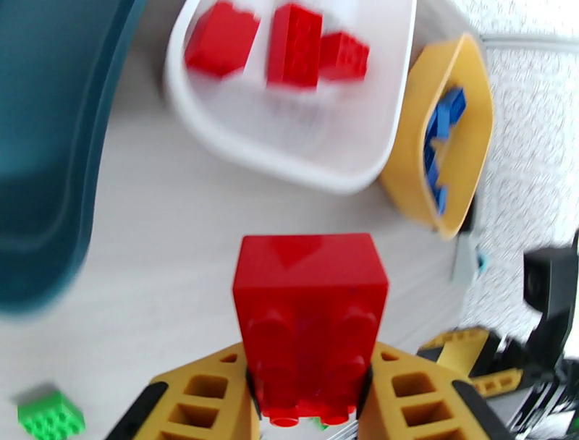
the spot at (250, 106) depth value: 19.8 centimeters
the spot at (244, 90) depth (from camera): 19.3 centimeters
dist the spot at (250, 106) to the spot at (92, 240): 13.7 centimeters
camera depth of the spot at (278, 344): 6.0 centimeters
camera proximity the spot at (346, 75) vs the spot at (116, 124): the spot at (116, 124)
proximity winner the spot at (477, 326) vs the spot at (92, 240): the spot at (92, 240)
